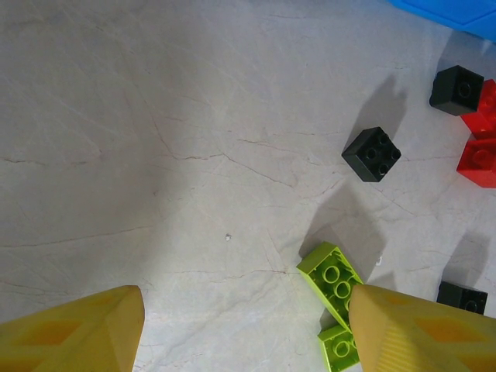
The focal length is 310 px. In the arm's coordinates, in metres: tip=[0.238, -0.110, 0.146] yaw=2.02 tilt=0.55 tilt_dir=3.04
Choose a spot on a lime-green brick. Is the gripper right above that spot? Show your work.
Lime-green brick: at (326, 269)
Spot straight below the gripper: (189, 238)
Offset right in the picture ≈ 0.098 m
Offset up in the picture ≈ -0.025 m
Picture right, in the arm's axes = (cos(yaw), sin(yaw)) = (cos(2.02), sin(2.02)) = (-0.434, 0.901)
Picture up, in the arm's axes = (-sin(yaw), cos(yaw)) = (-0.901, -0.434)
Move = offset right × picture right + offset up × picture up = 0.098 × (-0.434, 0.901) + (-0.025) × (-0.901, -0.434) = (-0.020, 0.099) m
New position = tip + move = (0.238, -0.110) + (-0.020, 0.099) = (0.218, -0.011) m
Distance to move = √((-0.020)² + 0.099²) = 0.101 m
Lined up (within 0.02 m)? 0.101 ≥ 0.02, so no
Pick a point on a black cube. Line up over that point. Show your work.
Black cube: at (457, 87)
Spot straight below the gripper: (189, 238)
Offset right in the picture ≈ 0.219 m
Offset up in the picture ≈ 0.118 m
Picture right, in the arm's axes = (cos(yaw), sin(yaw)) = (cos(2.02), sin(2.02)) = (-0.434, 0.901)
Picture up, in the arm's axes = (-sin(yaw), cos(yaw)) = (-0.901, -0.434)
Move = offset right × picture right + offset up × picture up = 0.219 × (-0.434, 0.901) + 0.118 × (-0.901, -0.434) = (-0.201, 0.146) m
New position = tip + move = (0.238, -0.110) + (-0.201, 0.146) = (0.037, 0.036) m
Distance to move = √((-0.201)² + 0.146²) = 0.248 m
Lined up before moving (within 0.02 m)? 0.248 ≥ 0.02, so no
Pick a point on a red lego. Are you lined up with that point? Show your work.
Red lego: at (477, 162)
Spot straight below the gripper: (189, 238)
Offset right in the picture ≈ 0.252 m
Offset up in the picture ≈ 0.056 m
Picture right, in the arm's axes = (cos(yaw), sin(yaw)) = (cos(2.02), sin(2.02)) = (-0.434, 0.901)
Picture up, in the arm's axes = (-sin(yaw), cos(yaw)) = (-0.901, -0.434)
Move = offset right × picture right + offset up × picture up = 0.252 × (-0.434, 0.901) + 0.056 × (-0.901, -0.434) = (-0.160, 0.203) m
New position = tip + move = (0.238, -0.110) + (-0.160, 0.203) = (0.078, 0.093) m
Distance to move = √((-0.160)² + 0.203²) = 0.258 m
Lined up (within 0.02 m)? 0.258 ≥ 0.02, so no
